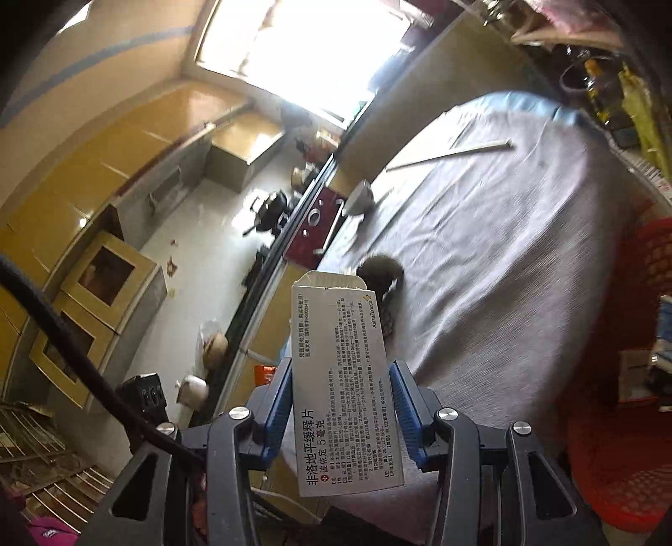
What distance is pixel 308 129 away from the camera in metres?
1.937

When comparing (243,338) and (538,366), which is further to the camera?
(243,338)

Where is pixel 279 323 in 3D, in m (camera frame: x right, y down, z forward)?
(-0.224, 0.099, 0.942)

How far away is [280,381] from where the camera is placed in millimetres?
102

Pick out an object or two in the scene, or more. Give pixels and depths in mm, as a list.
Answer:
- white medicine box (340,378): 120 mm

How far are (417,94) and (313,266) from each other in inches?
45.93

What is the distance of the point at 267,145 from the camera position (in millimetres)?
1713

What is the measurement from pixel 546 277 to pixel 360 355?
151 mm

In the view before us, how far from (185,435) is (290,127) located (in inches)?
97.01

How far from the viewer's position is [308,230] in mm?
1182

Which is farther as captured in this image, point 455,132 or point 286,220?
point 286,220

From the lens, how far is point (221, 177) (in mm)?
1664

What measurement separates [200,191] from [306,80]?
1306 mm

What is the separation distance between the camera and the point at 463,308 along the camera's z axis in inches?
8.67

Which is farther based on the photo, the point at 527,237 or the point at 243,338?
the point at 243,338

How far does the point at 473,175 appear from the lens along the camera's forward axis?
30.0cm

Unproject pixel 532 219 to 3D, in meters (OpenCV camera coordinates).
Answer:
(0.174, -0.070, 0.179)

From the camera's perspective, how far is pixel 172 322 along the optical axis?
1.214 metres
